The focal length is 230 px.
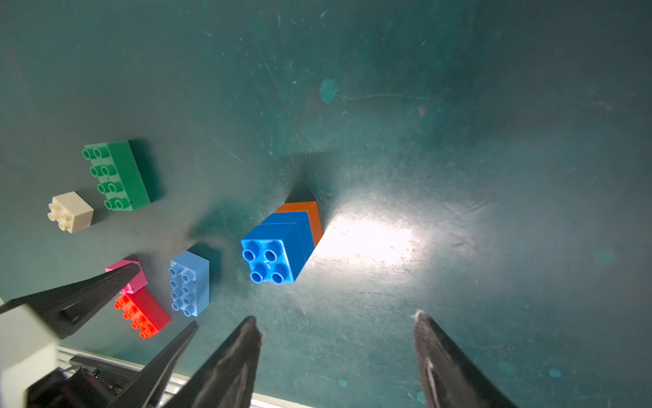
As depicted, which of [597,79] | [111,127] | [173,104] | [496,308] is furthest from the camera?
[111,127]

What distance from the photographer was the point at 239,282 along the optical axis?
0.26 meters

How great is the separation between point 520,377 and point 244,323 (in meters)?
0.24

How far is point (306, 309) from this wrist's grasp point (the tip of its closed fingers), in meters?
0.16

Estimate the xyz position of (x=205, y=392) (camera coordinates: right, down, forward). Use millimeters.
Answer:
(-35, 50, 64)

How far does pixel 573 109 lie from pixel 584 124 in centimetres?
1.0

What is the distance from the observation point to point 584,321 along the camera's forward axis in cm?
16.3

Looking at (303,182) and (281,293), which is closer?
(303,182)

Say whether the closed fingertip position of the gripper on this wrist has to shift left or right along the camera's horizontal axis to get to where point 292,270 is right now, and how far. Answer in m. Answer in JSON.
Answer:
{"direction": "left", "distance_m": 0.026}

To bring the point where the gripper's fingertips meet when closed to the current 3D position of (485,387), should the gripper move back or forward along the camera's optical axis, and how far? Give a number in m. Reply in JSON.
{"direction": "back", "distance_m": 0.035}

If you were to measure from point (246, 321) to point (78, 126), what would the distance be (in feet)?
1.06

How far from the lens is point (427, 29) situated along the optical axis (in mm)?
137

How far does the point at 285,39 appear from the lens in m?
0.16

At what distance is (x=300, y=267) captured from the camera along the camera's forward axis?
0.530 feet

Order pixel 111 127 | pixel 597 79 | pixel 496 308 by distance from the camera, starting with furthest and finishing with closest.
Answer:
1. pixel 111 127
2. pixel 496 308
3. pixel 597 79

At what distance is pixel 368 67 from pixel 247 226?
0.17 m

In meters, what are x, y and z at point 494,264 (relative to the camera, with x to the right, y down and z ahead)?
(0.121, 0.044, 0.169)

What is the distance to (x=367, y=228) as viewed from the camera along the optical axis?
0.19 meters

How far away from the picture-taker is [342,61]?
15.6 cm

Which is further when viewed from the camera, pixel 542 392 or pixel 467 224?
pixel 542 392

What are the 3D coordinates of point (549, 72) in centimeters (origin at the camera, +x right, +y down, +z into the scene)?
(12.2, -6.7, 12.7)

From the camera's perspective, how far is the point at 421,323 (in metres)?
0.09

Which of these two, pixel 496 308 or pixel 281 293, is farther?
pixel 281 293

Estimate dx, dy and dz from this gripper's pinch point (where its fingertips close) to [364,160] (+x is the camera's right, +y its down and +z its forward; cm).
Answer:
(2.5, -7.9, 7.7)

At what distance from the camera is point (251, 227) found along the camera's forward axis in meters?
0.23

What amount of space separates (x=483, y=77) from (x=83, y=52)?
0.35 metres

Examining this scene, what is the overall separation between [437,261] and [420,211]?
42mm
